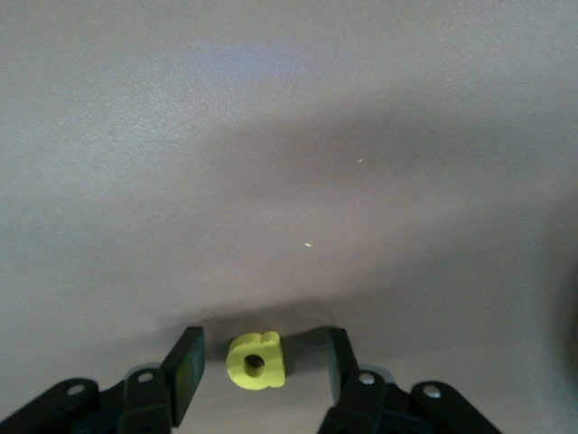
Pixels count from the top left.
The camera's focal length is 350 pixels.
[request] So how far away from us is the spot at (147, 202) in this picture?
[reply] About 145mm.
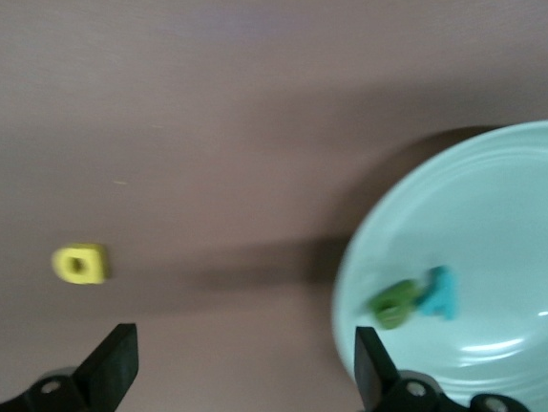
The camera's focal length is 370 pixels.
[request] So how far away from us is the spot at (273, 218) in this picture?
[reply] About 216mm.
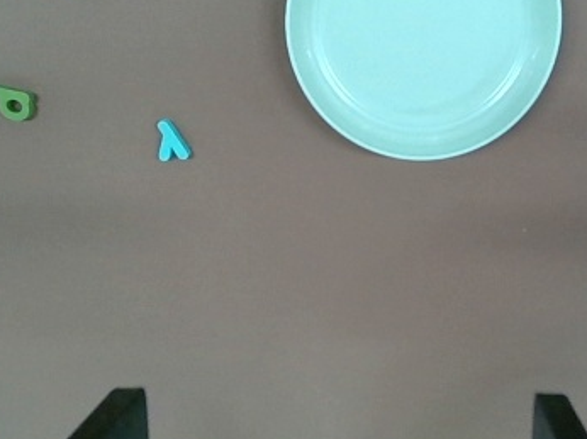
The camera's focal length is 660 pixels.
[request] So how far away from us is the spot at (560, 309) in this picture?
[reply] About 556mm.
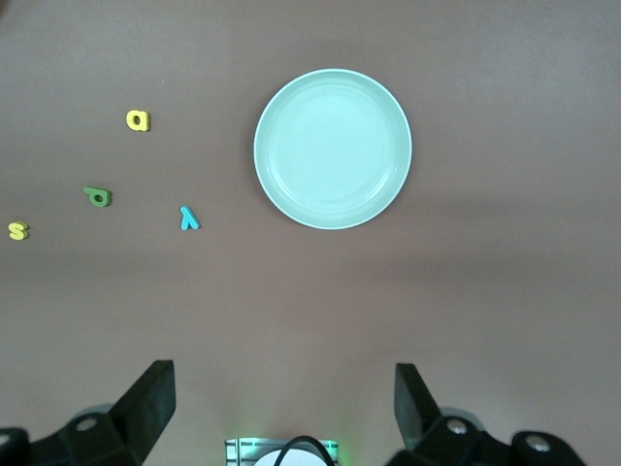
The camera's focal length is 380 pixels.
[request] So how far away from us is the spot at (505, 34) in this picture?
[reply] About 455mm.
